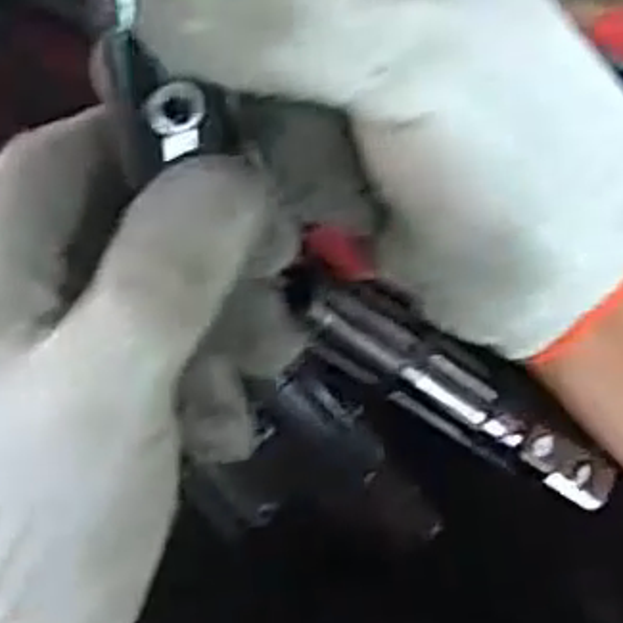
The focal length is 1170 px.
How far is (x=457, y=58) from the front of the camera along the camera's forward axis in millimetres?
252

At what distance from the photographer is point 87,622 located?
0.884ft

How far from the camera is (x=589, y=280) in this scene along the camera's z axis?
0.275 metres

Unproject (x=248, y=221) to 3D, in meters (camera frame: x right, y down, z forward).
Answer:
(-0.015, -0.021, 0.276)

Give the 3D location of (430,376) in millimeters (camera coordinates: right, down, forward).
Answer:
(45, 24, 456)

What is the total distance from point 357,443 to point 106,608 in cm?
18.4

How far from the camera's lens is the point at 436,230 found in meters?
0.275

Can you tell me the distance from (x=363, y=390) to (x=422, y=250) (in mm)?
168

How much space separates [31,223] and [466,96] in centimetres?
10.6

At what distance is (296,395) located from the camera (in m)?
0.433

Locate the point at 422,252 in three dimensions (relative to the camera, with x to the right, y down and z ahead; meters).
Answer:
(0.027, -0.015, 0.283)

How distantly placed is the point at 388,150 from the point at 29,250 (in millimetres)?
87

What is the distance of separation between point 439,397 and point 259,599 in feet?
0.336

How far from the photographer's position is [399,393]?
454mm

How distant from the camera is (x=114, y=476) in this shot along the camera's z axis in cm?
25.4

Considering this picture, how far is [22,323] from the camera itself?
26.5 centimetres

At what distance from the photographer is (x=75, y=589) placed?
0.257 metres
